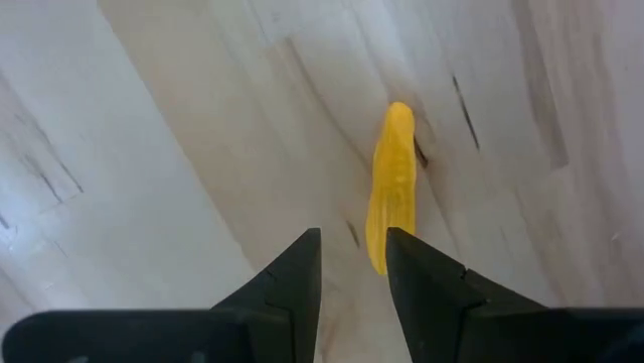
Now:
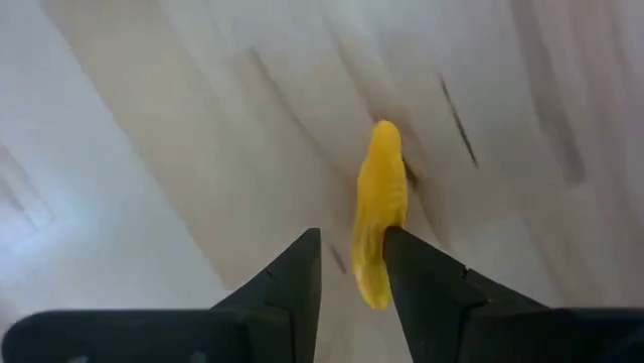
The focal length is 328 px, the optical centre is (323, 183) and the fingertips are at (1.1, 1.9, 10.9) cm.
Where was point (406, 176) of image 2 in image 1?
[416, 157]
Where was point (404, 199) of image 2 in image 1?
[412, 181]
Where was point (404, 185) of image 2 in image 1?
[413, 166]
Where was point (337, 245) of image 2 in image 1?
[353, 220]
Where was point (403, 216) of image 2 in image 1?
[411, 196]
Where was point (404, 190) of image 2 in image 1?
[412, 171]
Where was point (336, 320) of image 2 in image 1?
[348, 292]
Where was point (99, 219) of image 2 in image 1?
[128, 196]
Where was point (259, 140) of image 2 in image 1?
[287, 122]
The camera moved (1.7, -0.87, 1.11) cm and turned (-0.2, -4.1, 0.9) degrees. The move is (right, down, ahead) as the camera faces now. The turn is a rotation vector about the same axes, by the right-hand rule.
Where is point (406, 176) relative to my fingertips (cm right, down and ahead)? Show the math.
In image 1: (416, 157)
Lens distortion: small
Without the rotation = (416, 157) rotated by (0.2, 4.1, -0.9) degrees = (442, 154)
Shift in x = 442 - 406 = 36 px
Pixels from centre = 442 - 323 = 119 px
Depth = (focal length * move right - pixels from centre * move ahead) / shift = (328 * 1.7 - 119 * 1.11) / 36 = (557.6 - 132.09) / 36 = 425.51 / 36 = 11.8 cm
Right of the camera = (x - centre x) * depth / focal length = (406 - 323) * 11.8 / 328 = 3.0 cm
Down from the camera = (y - centre y) * depth / focal length = (176 - 183) * 11.8 / 328 = -0.3 cm
Offset = (right, down, depth) - fingertips = (3.0, -0.3, 11.8) - (1.1, 1.9, 10.9) = (1.9, -2.2, 0.9) cm
If I closed now, would that point be between the fingertips? no
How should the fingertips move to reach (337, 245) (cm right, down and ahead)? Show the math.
In image 1: (353, 220)
Lens distortion: small
Without the rotation = (353, 220) rotated by (0.2, 4.1, -0.9) degrees = (377, 219)
Shift in x = 377 - 337 = 40 px
Pixels from centre = 377 - 323 = 54 px
Depth = (focal length * move right - pixels from centre * move ahead) / shift = (328 * 1.7 - 54 * 1.11) / 40 = (557.6 - 59.94) / 40 = 497.66 / 40 = 12.4 cm
Right of the camera = (x - centre x) * depth / focal length = (337 - 323) * 12.4 / 328 = 0.5 cm
Down from the camera = (y - centre y) * depth / focal length = (245 - 183) * 12.4 / 328 = 2.3 cm
Offset = (right, down, depth) - fingertips = (0.5, 2.3, 12.4) - (1.1, 1.9, 10.9) = (-0.6, 0.4, 1.5) cm
If I closed now, would that point be between the fingertips? maybe
